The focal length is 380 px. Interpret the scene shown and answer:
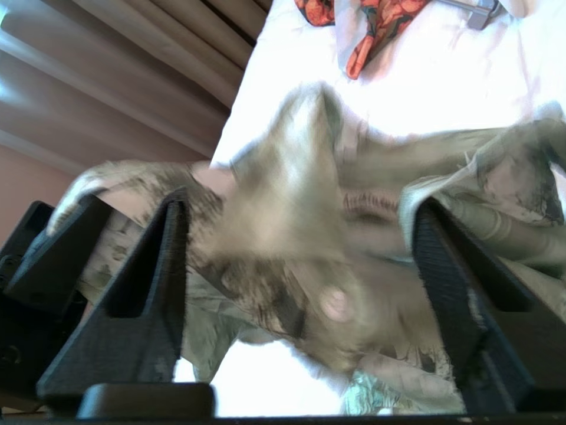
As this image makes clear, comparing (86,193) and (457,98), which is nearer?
(86,193)

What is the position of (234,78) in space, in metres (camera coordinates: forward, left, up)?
(1.649, 0.212, 0.580)

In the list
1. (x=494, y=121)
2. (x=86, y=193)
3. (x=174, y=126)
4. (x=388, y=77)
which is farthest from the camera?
(x=174, y=126)

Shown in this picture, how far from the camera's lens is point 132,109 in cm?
156.3

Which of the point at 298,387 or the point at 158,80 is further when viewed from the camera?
the point at 158,80

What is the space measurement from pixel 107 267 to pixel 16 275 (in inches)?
1.76

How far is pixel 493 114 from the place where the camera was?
1.717 ft

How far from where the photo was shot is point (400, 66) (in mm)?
668

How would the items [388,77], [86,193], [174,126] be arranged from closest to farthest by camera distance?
[86,193]
[388,77]
[174,126]

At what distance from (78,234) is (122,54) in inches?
62.48

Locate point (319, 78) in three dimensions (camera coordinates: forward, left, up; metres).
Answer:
(0.804, -0.075, 0.280)

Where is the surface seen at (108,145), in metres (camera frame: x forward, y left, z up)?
(1.523, 0.710, 0.271)

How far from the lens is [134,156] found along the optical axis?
158.7 centimetres

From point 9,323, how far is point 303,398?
457mm

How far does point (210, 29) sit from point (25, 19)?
659 mm

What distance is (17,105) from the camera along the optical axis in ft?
4.289

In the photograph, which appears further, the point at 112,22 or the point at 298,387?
the point at 112,22

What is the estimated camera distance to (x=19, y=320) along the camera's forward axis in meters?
0.181

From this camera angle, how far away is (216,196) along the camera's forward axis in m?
0.171

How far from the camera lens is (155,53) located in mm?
1507

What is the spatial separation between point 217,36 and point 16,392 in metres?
1.639

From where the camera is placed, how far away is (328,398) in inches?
20.63

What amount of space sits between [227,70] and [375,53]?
1.068 meters
